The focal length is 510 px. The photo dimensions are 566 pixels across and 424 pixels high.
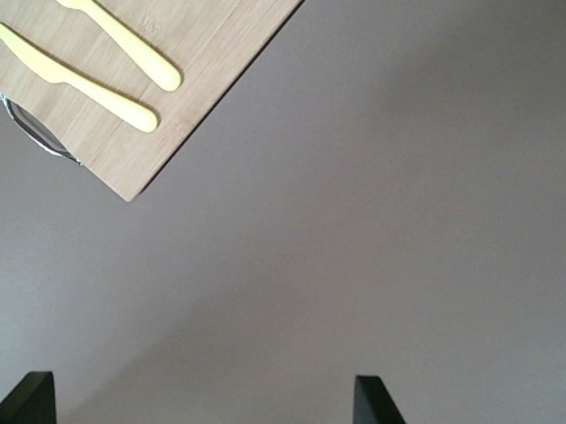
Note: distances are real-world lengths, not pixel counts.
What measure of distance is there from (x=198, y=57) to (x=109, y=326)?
0.355 meters

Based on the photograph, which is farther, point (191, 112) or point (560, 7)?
point (191, 112)

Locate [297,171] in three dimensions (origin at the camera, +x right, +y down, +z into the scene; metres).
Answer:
(0.012, -0.038, 0.474)

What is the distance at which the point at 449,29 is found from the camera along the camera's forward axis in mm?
398

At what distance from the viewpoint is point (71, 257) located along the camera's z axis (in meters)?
0.572

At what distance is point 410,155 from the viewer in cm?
44.8

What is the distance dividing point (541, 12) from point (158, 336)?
19.67 inches

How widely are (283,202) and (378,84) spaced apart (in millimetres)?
141

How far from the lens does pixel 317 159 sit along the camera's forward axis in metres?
0.465

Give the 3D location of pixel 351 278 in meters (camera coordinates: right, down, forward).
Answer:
(0.067, 0.066, 0.515)

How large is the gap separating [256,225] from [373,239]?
0.114 metres

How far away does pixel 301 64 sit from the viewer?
0.430 m

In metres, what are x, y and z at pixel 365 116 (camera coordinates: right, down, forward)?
(0.070, -0.082, 0.440)

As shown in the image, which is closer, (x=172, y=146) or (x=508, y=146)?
(x=508, y=146)

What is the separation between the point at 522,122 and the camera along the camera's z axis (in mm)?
420

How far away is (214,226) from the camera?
51.7cm

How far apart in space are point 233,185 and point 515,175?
249 mm

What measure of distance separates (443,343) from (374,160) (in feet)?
0.685

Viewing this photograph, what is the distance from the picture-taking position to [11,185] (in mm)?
543

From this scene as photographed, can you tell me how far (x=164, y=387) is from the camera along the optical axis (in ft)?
2.094

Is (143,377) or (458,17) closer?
(458,17)

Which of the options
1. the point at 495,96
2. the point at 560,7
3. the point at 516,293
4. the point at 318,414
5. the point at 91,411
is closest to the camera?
the point at 560,7

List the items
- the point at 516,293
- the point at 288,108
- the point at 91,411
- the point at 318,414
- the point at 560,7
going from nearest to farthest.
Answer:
the point at 560,7, the point at 288,108, the point at 516,293, the point at 318,414, the point at 91,411
